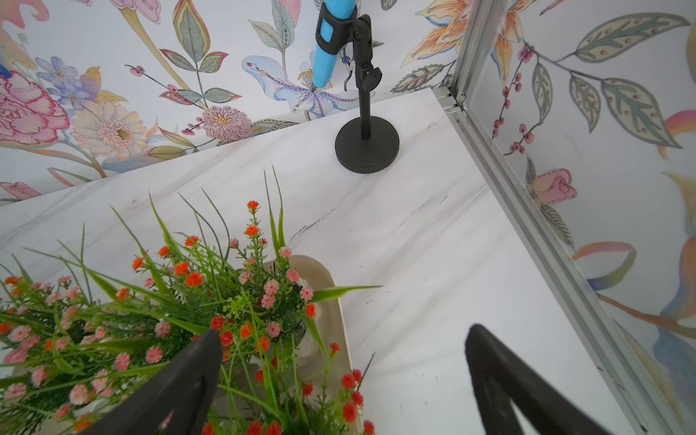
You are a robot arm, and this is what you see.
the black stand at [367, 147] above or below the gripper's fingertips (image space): above
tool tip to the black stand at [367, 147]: 35.0 cm
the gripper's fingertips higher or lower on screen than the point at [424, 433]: higher
